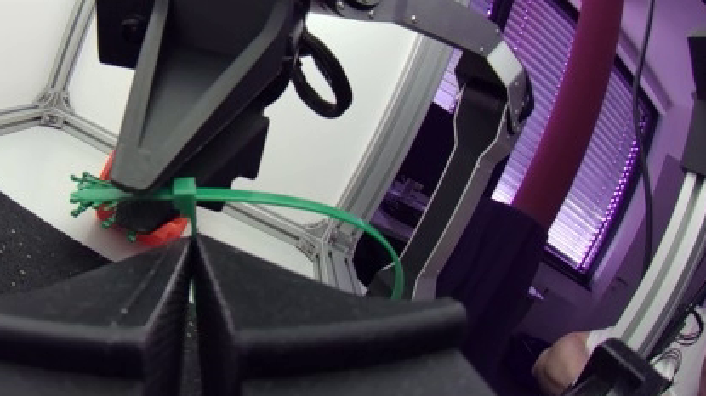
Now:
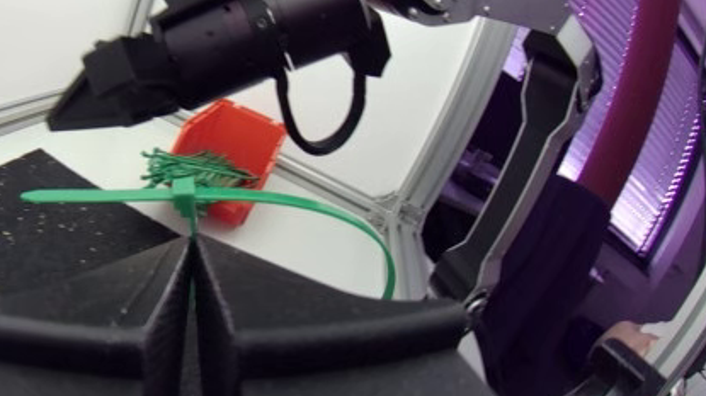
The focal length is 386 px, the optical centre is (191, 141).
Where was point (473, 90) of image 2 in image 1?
[403, 121]
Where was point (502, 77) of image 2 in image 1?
[432, 108]
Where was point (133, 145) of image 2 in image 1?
[62, 169]
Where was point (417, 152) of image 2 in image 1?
[346, 180]
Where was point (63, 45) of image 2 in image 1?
out of view
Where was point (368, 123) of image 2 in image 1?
[297, 152]
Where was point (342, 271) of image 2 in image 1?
hidden
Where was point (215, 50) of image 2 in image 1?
moved
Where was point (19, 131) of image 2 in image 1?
out of view
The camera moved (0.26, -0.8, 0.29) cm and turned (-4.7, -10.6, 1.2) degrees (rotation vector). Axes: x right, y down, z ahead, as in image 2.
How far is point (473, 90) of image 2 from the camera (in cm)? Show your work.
In image 1: (403, 121)
Lens distortion: too large to triangulate
Depth by eye ≈ 60.0 cm
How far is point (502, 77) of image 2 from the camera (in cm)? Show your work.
In image 1: (432, 108)
Lens distortion: too large to triangulate
Depth by eye ≈ 137.6 cm
